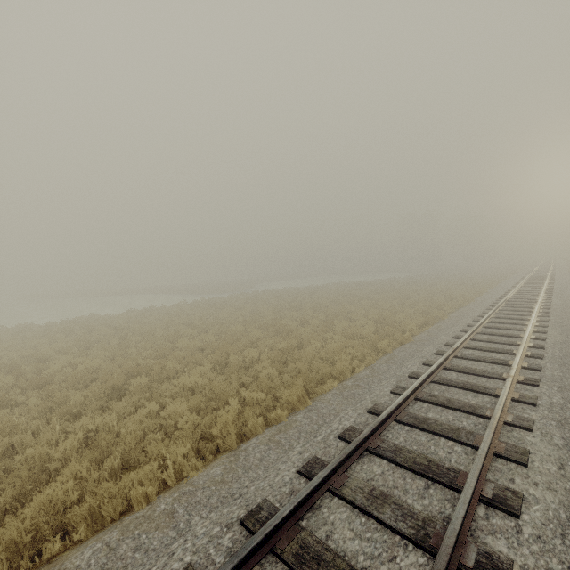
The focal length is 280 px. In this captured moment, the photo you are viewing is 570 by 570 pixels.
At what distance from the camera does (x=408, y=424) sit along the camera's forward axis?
5270 millimetres

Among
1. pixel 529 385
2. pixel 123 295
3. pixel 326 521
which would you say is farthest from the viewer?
pixel 123 295

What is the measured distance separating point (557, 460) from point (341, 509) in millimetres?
3420

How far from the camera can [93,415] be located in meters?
7.43

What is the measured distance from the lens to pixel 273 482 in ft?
13.6

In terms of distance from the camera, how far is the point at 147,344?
13.0m

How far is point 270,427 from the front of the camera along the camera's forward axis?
602 centimetres

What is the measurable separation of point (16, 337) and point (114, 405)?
552 inches

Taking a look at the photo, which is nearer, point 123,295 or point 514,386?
point 514,386

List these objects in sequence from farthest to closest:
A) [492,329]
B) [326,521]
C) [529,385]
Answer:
1. [492,329]
2. [529,385]
3. [326,521]

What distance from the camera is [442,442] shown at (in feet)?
15.7

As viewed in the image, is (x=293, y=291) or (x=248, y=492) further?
(x=293, y=291)

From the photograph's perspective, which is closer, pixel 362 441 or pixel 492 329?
pixel 362 441

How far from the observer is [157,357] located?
1175 centimetres

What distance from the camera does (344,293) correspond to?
2800 cm

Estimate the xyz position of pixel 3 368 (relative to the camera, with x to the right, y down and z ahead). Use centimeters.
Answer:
(-1145, 338, 1158)

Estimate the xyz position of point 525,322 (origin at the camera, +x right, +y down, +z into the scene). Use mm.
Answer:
(9922, 1565, 11781)

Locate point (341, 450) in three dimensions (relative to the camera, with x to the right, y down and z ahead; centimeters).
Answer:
(94, 275, 474)

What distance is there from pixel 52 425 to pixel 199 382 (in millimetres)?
3430

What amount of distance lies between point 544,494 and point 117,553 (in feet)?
17.6

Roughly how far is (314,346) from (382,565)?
8.61m

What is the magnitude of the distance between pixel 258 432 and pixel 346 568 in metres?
3.31
